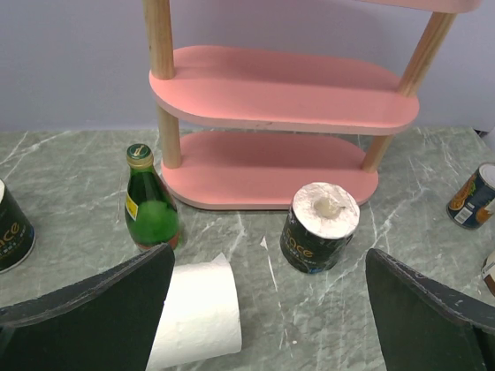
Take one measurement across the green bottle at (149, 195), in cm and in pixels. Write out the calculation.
Physical size ≈ 5.3 cm
Opposite edges: (126, 198), (170, 194)
Size in pixels = √((170 − 126)² + (198 − 194)²) = 44 px
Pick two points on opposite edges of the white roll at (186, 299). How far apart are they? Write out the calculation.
Physical size ≈ 10.7 cm
Opposite edges: (179, 266), (199, 360)
Size in pixels = √((199 − 179)² + (360 − 266)²) = 96 px
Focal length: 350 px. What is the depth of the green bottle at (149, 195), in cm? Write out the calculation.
Depth = focal length × physical size / size in pixels = 350 × 5.3 / 44 = 42.2 cm
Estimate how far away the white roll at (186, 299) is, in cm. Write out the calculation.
Depth = focal length × physical size / size in pixels = 350 × 10.7 / 96 = 39.0 cm
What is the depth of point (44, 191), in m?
0.549
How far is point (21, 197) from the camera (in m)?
0.535
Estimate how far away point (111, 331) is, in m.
0.098
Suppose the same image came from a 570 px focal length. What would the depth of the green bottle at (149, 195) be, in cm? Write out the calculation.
Depth = focal length × physical size / size in pixels = 570 × 5.3 / 44 = 68.7 cm
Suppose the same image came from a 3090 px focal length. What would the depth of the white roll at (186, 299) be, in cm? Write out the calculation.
Depth = focal length × physical size / size in pixels = 3090 × 10.7 / 96 = 344.4 cm
